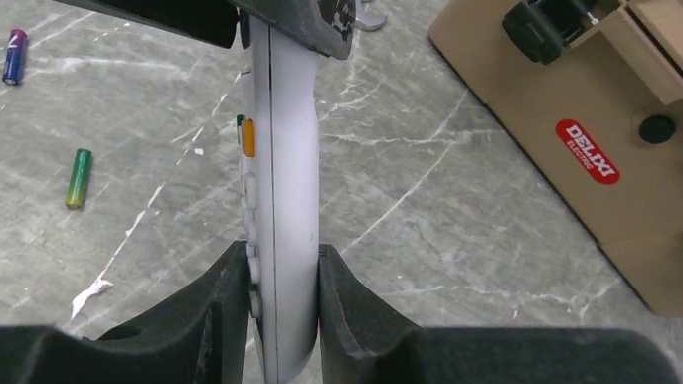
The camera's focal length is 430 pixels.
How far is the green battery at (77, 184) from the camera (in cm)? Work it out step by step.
Physical size ≈ 4.5 cm
Edge pixels: (73, 209), (85, 149)
Size in pixels = √((85 − 73)² + (209 − 149)²) = 61 px
Distance = focal length × physical size / size in pixels = 430 × 4.5 / 61 = 31.7 cm
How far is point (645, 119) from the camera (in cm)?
36.4
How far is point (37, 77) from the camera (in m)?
0.326
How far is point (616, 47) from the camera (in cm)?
33.1
